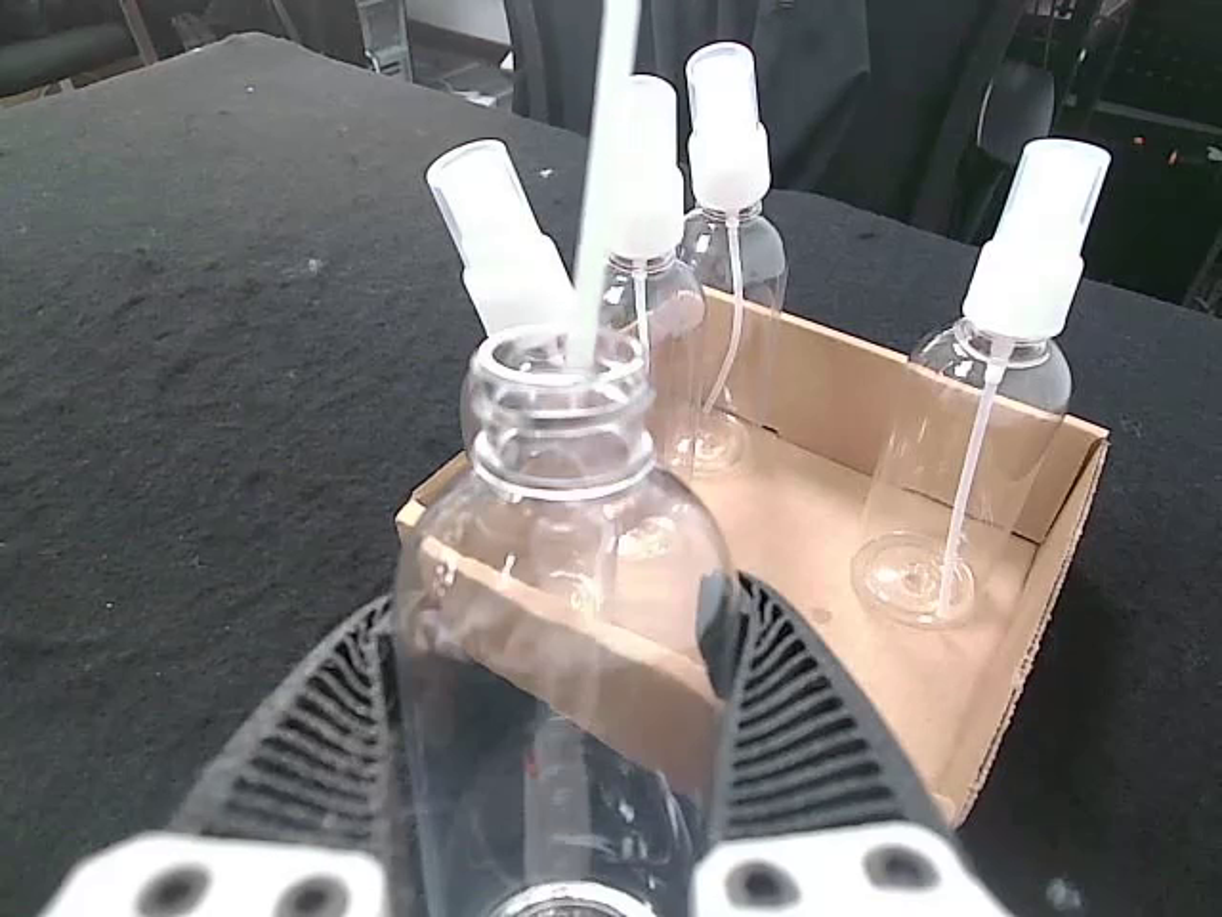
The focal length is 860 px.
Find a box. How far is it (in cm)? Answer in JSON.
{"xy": [944, 688], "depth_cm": 24.6}
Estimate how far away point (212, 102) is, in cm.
53.5
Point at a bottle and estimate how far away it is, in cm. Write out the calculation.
Pixel: (982, 405)
Opposite edges: (906, 621), (1072, 142)
Apparent span = √((1072 − 906)² + (621 − 142)²) = 507 px
True span ≈ 13.9 cm
Depth = focal length × true span ÷ apparent span = 860 × 13.9 ÷ 507 = 23.6 cm
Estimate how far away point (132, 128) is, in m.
0.51
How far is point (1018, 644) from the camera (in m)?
0.22
